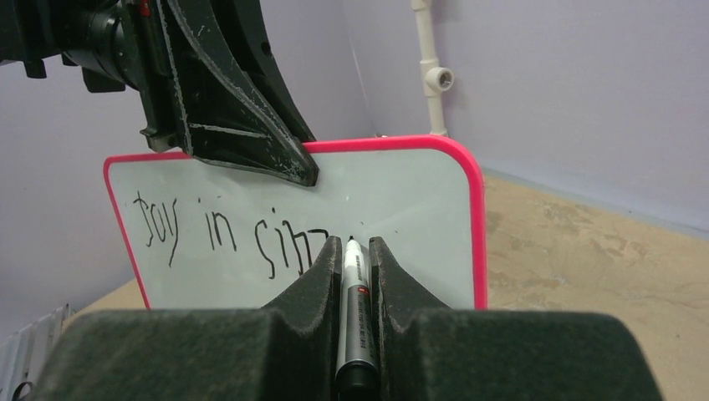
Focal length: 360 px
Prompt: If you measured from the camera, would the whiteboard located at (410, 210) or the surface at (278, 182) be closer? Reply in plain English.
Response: In the depth comparison of the whiteboard located at (410, 210) and the surface at (278, 182), the closer one is the whiteboard located at (410, 210).

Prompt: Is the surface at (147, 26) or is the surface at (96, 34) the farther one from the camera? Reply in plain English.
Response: Between the surface at (147, 26) and the surface at (96, 34), the object deeper in the scene is the surface at (96, 34).

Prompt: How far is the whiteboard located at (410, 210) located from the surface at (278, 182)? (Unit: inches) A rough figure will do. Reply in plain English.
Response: Measured in 3D, the distance from the whiteboard located at (410, 210) to the surface at (278, 182) is 3 in.

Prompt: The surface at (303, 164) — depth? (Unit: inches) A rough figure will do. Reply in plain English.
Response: The camera sees the surface at (303, 164) at a depth of 8 in.

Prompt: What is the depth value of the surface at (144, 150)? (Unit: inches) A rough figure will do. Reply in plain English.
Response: The camera depth at the surface at (144, 150) is 26 in.

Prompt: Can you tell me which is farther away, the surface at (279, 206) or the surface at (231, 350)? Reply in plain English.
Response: Between the surface at (231, 350) and the surface at (279, 206), the one that lies farther from the camera is the surface at (279, 206).

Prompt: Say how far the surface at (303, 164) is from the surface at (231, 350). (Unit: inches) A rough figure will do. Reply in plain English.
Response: The surface at (303, 164) and the surface at (231, 350) sit about 7 in from each other.

